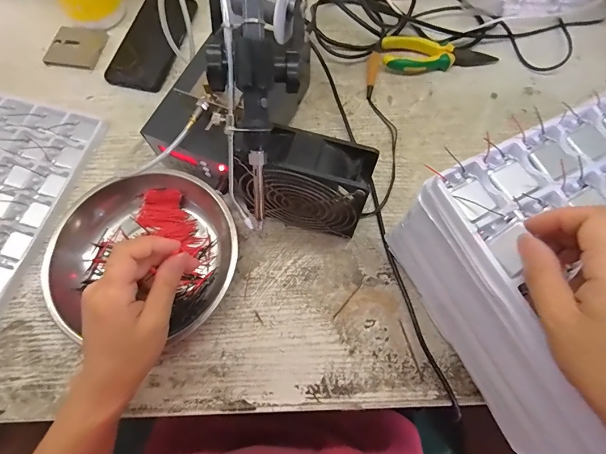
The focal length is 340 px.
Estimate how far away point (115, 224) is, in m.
0.336
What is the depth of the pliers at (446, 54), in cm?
45.7
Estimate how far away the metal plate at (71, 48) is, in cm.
47.6
